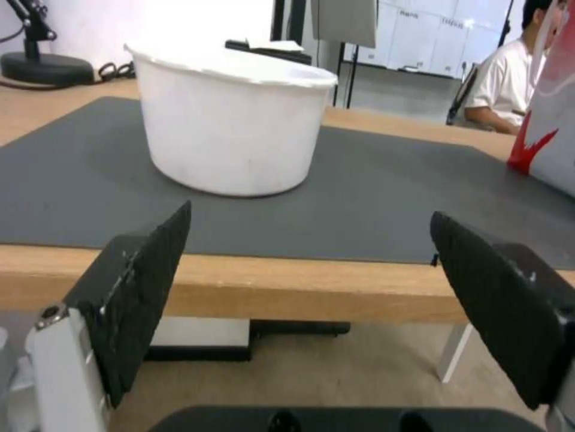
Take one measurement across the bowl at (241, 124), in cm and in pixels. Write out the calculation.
Actual size: about 18.5 cm
Edge pixels: (141, 104), (316, 140)
Size in the image = sqrt((316 - 141)^2 + (140 - 104)^2) = 179 px
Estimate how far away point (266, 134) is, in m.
0.28
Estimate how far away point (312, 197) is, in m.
0.34
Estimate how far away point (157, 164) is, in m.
0.31
